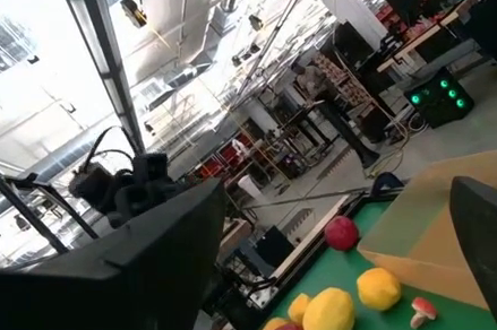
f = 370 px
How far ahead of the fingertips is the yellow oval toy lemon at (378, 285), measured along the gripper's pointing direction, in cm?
28 centimetres.
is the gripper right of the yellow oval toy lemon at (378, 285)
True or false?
False.
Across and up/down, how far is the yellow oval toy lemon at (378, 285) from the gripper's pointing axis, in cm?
Right 9 centimetres; down 30 centimetres.
